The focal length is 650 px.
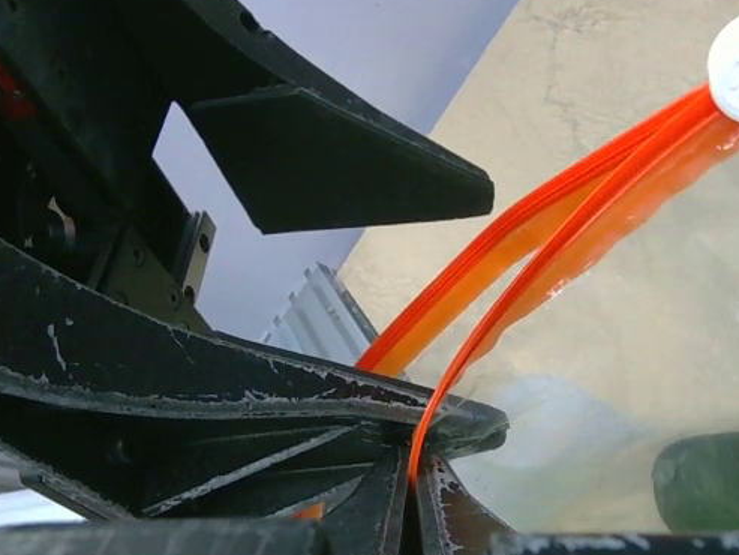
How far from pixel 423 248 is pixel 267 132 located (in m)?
0.366

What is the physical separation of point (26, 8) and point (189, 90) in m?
0.045

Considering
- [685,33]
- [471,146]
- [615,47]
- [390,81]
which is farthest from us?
[390,81]

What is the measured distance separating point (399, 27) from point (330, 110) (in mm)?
428

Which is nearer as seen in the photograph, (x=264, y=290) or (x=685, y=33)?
(x=685, y=33)

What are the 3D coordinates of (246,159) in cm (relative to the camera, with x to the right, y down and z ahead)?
(-3.4, -3.3, 18.5)

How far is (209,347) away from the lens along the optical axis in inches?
4.58

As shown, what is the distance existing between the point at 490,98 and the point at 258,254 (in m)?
0.255

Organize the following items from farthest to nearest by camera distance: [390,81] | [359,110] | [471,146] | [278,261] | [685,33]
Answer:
[278,261] > [390,81] > [471,146] > [685,33] > [359,110]

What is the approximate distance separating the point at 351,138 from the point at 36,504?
1.017 ft

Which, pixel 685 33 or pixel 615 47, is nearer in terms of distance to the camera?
pixel 685 33

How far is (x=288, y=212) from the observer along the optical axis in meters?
0.200

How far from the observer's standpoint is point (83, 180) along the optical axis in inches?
5.71

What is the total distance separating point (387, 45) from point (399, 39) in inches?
0.46

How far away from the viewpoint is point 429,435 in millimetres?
131

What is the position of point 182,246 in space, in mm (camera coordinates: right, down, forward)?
(-53, -9, 191)

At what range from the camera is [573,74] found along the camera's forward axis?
0.472 metres

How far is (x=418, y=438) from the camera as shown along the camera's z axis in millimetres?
127

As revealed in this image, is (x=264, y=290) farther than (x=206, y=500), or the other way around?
(x=264, y=290)

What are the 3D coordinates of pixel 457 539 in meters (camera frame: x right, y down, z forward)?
(0.012, 0.034, 0.084)

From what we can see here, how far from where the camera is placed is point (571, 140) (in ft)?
1.476

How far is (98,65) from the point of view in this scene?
0.148m

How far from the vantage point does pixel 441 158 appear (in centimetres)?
18.0
